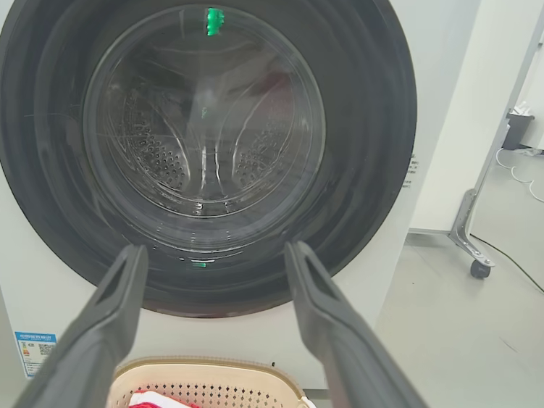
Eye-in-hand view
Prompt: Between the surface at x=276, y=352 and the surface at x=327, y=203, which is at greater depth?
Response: The surface at x=276, y=352

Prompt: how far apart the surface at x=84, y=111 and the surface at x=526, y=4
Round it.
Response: 85 cm

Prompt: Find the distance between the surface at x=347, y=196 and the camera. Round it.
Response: 41 cm

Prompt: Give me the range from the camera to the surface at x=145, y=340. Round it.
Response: 53 cm

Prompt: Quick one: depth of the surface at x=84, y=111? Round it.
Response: 36 cm

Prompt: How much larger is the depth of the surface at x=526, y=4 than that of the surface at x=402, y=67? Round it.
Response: 40 cm

